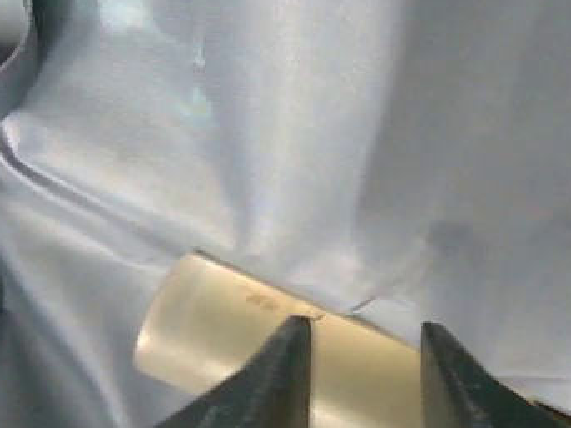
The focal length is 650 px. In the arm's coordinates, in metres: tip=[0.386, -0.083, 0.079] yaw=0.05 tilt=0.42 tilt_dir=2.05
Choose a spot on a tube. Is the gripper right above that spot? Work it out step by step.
Tube: at (225, 322)
Going straight down, the gripper lands at: (397, 241)
Gap right in the picture ≈ -0.055 m
Gap up in the picture ≈ -0.029 m
Picture right, in the arm's axes = (cos(yaw), sin(yaw)) = (cos(0.05), sin(0.05)) = (0.999, 0.050)
Picture up, in the arm's axes = (-sin(yaw), cos(yaw)) = (-0.050, 0.999)
Move = gap right · picture right + gap up · picture up = -0.055 · (0.999, 0.050) + (-0.029) · (-0.050, 0.999) = (-0.053, -0.032) m
Target = tip + move = (0.386, -0.083) + (-0.053, -0.032) = (0.333, -0.115) m
Length of the move = √((-0.053)² + (-0.032)²) = 0.062 m
Lined up (within 0.02 m)? 0.062 ≥ 0.02, so no
